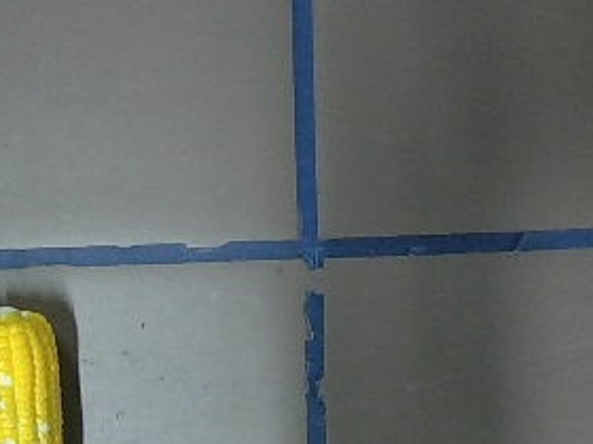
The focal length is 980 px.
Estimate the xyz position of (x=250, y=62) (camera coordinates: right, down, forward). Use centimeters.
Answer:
(-2.2, -7.7, 48.0)

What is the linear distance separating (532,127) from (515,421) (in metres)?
0.146

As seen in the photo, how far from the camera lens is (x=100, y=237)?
482 mm

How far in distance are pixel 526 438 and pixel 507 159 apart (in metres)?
0.141

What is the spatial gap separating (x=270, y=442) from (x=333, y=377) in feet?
0.154

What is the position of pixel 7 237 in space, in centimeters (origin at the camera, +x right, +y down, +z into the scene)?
(-14.4, 0.8, 47.9)

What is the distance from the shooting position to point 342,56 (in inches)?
18.99

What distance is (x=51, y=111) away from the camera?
1.561ft

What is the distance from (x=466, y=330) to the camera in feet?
1.628

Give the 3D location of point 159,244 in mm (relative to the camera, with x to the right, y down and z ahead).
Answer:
(-68, 11, 484)

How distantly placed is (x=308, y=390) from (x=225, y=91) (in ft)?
0.505

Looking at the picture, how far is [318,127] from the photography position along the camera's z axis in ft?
1.589

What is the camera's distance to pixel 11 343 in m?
0.441

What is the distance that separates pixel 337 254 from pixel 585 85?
0.142 meters

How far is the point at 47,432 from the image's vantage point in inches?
17.77

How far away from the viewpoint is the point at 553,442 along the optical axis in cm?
50.3

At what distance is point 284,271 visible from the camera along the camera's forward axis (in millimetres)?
489

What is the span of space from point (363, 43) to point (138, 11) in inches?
4.27
